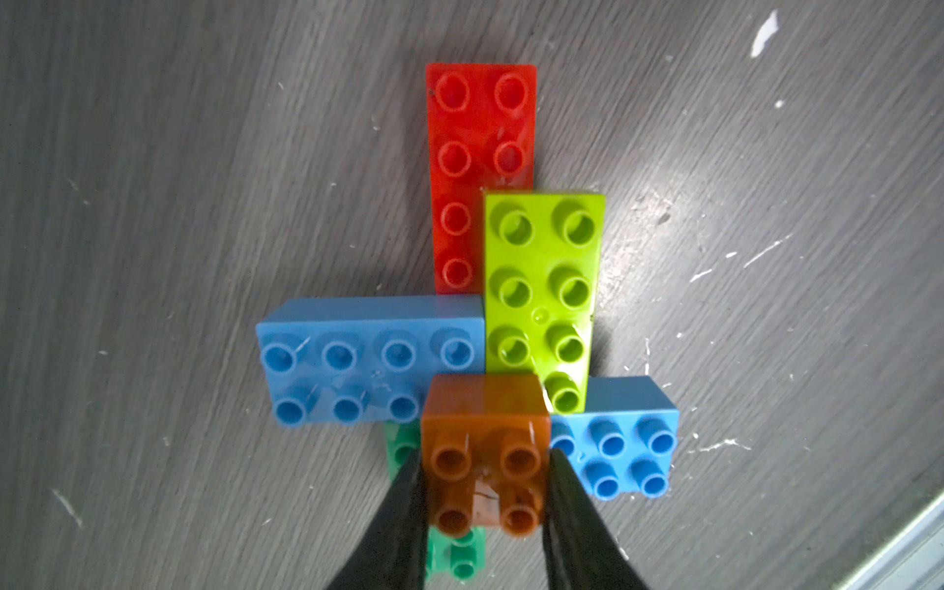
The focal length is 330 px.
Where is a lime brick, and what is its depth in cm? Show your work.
Pixel: (542, 230)
Edges: (484, 301), (594, 304)
Span in pixels = √((594 − 484)² + (304 − 301)²) = 110 px
Real span ≈ 2.9 cm
Distance from the camera = focal length × real span / span in pixels = 330 × 2.9 / 110 = 8.7 cm
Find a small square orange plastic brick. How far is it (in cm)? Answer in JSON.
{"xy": [486, 414], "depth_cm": 7.6}
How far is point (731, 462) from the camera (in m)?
0.162
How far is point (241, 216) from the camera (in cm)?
11.7
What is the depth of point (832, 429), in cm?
16.0
